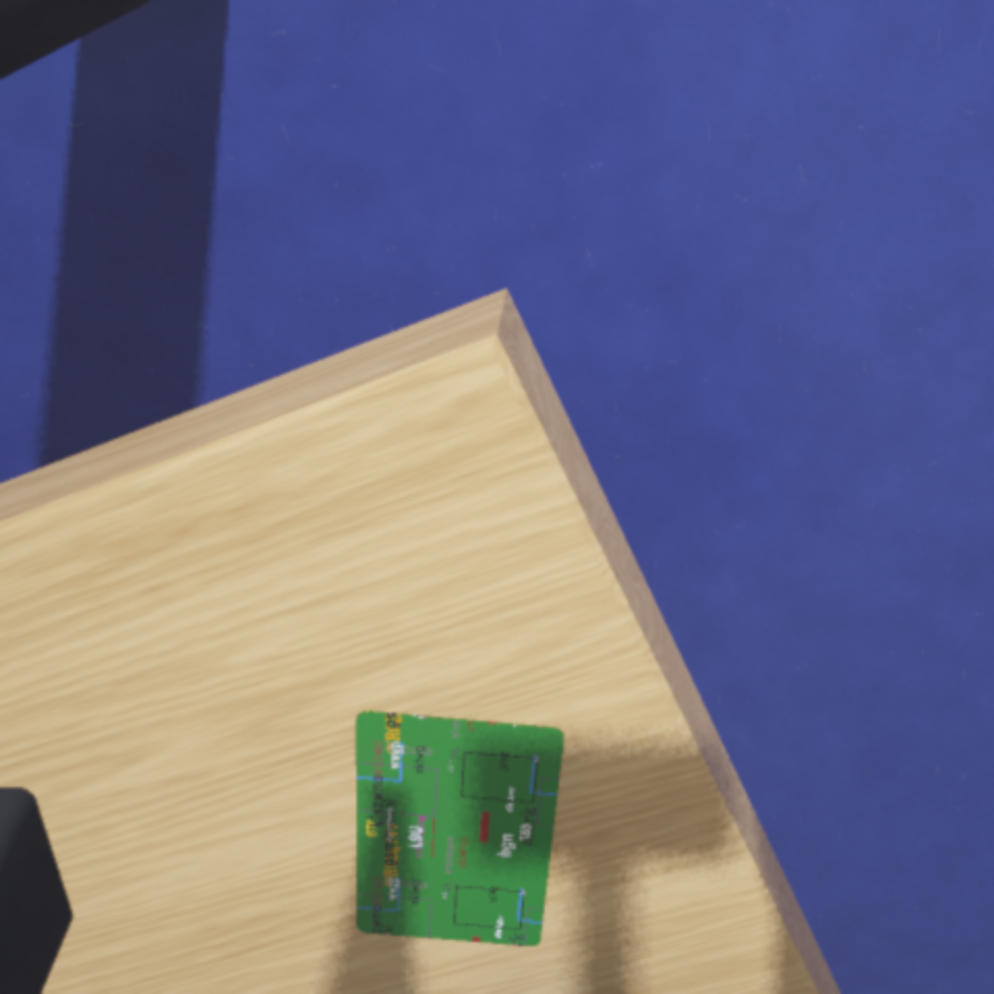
The fingertips would draw level with the card at (454, 827) after a forward move of 0.164 m.
Along the gripper's pointing direction, point (825, 968) lies ahead of the fingertips by 0.183 m.
The Euclidean distance from the gripper fingertips to point (48, 628) is 0.238 m.
The distance from the camera to point (222, 756) comes out to 0.320 m.
